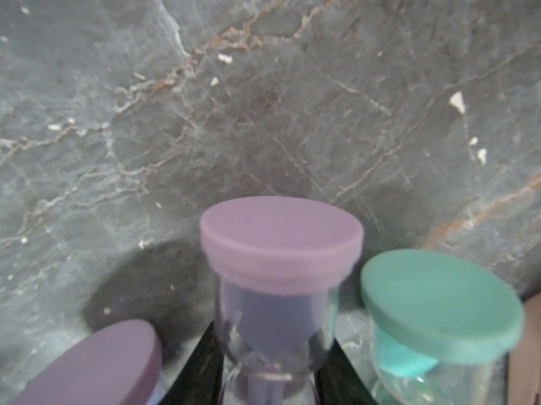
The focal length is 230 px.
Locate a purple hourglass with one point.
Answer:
[282, 238]

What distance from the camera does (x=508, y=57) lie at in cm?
8.1

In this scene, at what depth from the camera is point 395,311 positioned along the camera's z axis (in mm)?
70

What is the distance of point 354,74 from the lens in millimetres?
77

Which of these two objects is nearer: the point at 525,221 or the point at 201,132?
the point at 201,132

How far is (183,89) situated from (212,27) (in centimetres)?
1.9

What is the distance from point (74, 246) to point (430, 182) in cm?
13.8

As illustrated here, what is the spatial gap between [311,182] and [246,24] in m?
0.052

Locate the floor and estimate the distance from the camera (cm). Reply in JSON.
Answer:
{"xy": [276, 123], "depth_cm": 7.9}

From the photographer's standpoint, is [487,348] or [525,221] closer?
[487,348]

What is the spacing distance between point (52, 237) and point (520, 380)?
22.6 cm

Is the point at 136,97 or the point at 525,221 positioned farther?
the point at 525,221

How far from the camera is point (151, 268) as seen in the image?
88 millimetres

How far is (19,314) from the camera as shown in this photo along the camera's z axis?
87 millimetres

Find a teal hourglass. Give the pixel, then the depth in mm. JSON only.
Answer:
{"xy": [441, 305], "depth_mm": 70}

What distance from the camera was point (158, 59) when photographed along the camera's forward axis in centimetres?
7.0

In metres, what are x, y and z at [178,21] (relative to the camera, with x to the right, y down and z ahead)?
(-0.027, -0.050, 0.068)

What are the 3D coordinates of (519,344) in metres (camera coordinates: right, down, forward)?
(0.126, 0.067, 0.113)

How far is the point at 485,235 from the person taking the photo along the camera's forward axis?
3.99 inches

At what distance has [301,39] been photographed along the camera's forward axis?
0.072m
